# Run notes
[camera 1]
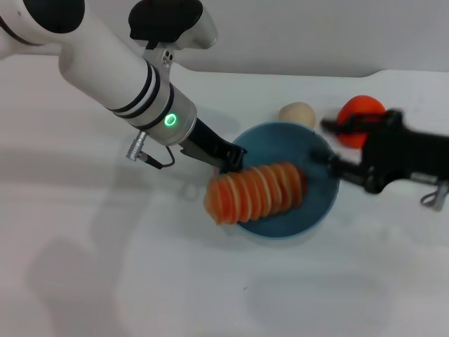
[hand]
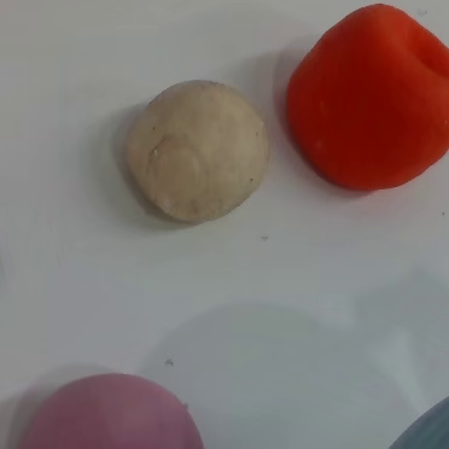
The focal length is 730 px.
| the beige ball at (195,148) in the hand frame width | 5.7 cm. |
